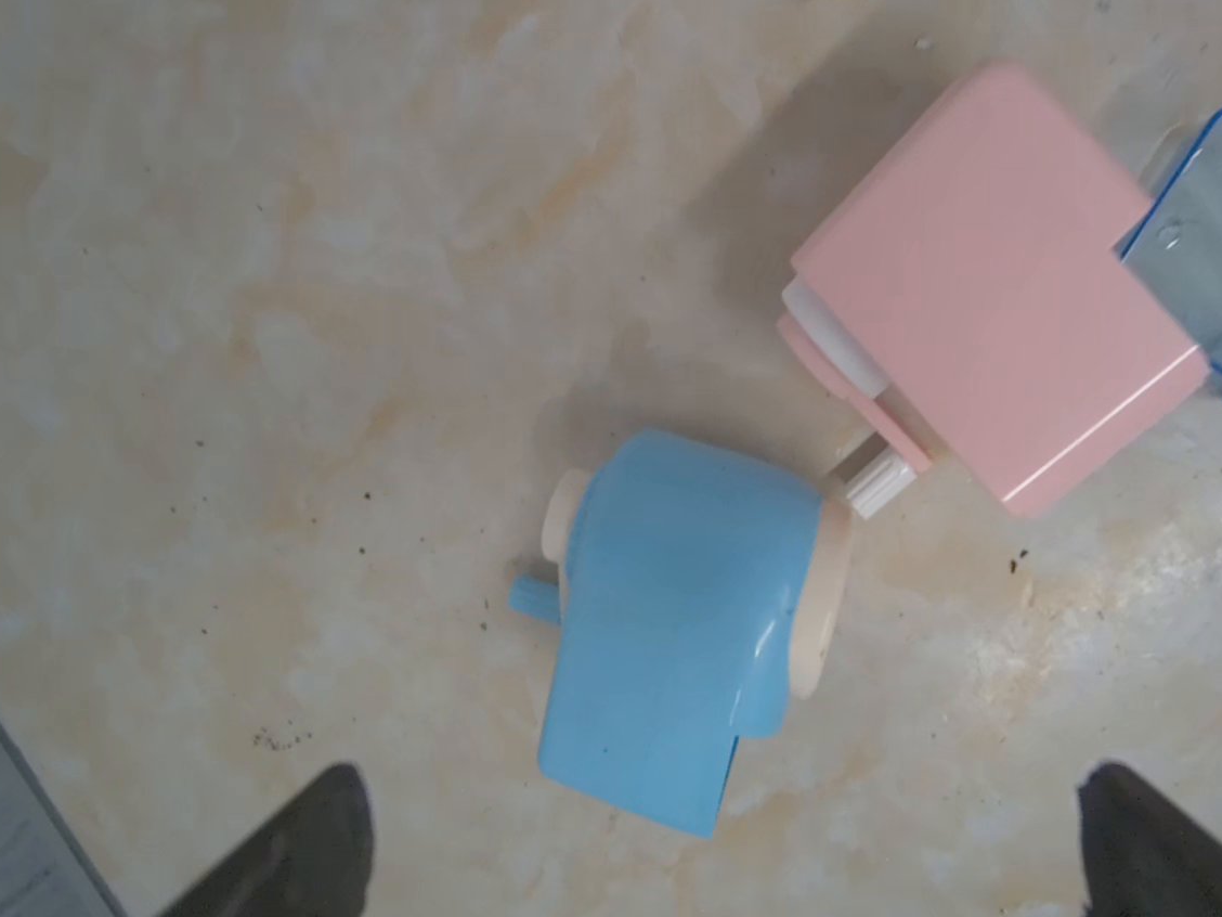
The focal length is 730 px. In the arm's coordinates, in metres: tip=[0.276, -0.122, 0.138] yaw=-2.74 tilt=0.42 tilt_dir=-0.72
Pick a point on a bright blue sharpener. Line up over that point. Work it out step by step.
Bright blue sharpener: pixel (674, 620)
Going straight down, the gripper lands at: (769, 562)
Error right in the image ≈ -0.022 m
Error up in the image ≈ -0.011 m
Image right, in the arm's axes = (cos(yaw), sin(yaw)) = (cos(-2.74), sin(-2.74)) = (-0.920, -0.391)
Image up, in the arm's axes = (-sin(yaw), cos(yaw)) = (0.391, -0.920)
Move = error right * image right + error up * image up = -0.022 * (-0.920, -0.391) + (-0.011) * (0.391, -0.920) = (0.016, 0.019) m
Goal = tip + move = (0.276, -0.122) + (0.016, 0.019) = (0.292, -0.103) m
Distance to move = sqrt(0.016^2 + 0.019^2) = 0.025 m
Lined up already (within 0.02 m)? 0.025 >= 0.02, so no
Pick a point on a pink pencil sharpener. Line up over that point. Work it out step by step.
Pink pencil sharpener: pixel (988, 283)
Going straight down, the gripper lands at: (769, 562)
Error right in the image ≈ 0.045 m
Error up in the image ≈ 0.061 m
Image right, in the arm's axes = (cos(yaw), sin(yaw)) = (cos(-2.74), sin(-2.74)) = (-0.920, -0.391)
Image up, in the arm's axes = (-sin(yaw), cos(yaw)) = (0.391, -0.920)
Move = error right * image right + error up * image up = 0.045 * (-0.920, -0.391) + 0.061 * (0.391, -0.920) = (-0.018, -0.074) m
Goal = tip + move = (0.276, -0.122) + (-0.018, -0.074) = (0.258, -0.196) m
Distance to move = sqrt((-0.018)^2 + (-0.074)^2) = 0.076 m
Lined up already (within 0.02 m)? 0.076 >= 0.02, so no
